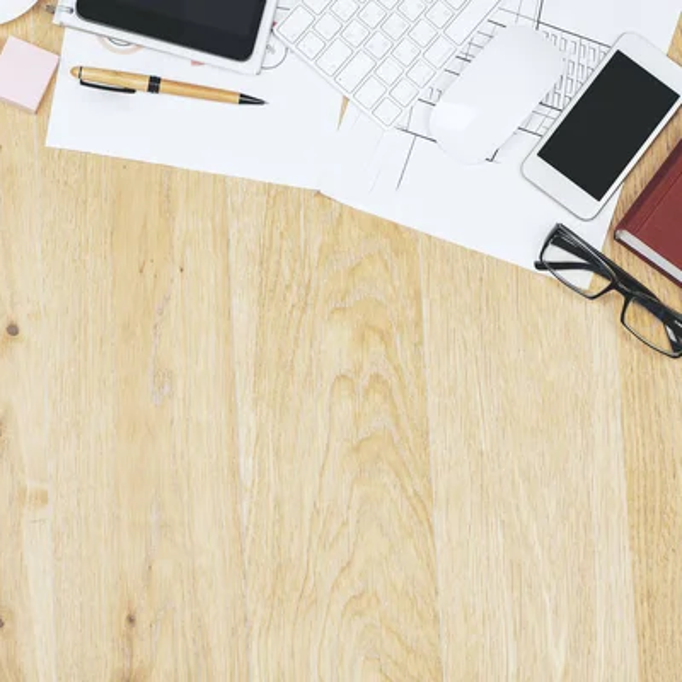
**Question:** How wide do my fingers need to spread to hold the white mouse at (497,94) in cm? Digits only.
**Answer:** 5.7

**Question:** Next: overall length of the white mouse at (497,94). I need it in cm. Digits only.
**Answer:** 11.0

**Question:** What's your best estimate of how long the smartphone screen at (609,125) is in cm? Digits only.
**Answer:** 9.7

**Question:** What's the end-to-end length of the gold and black pen in cm? Digits only.
**Answer:** 14.2

**Question:** Determine the physical width of the smartphone screen at (609,125). I need it in cm. Digits only.
**Answer:** 5.8

**Question:** How much is the distance from the gold and black pen at (156,86) to the pink sticky note at (23,74) in cm? Digits only.
**Answer:** 9.9

